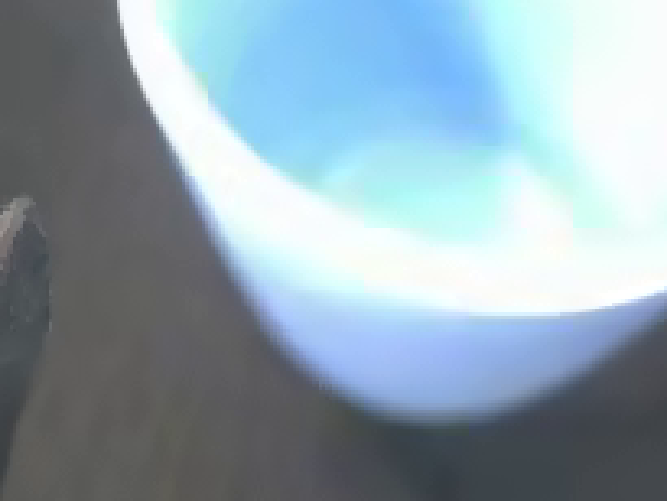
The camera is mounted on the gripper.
Estimate how far the spot at (122, 431) lies from the spot at (437, 281) in the physical scene. Measure in inches. Digits only. -> 4.5
what is distance between the spot at (323, 418) and the spot at (645, 17)
Measure in inches. Digits only. -> 3.6
Please report the distance between the lens and the spot at (154, 177). Measure in inches. Digits only. -> 8.4
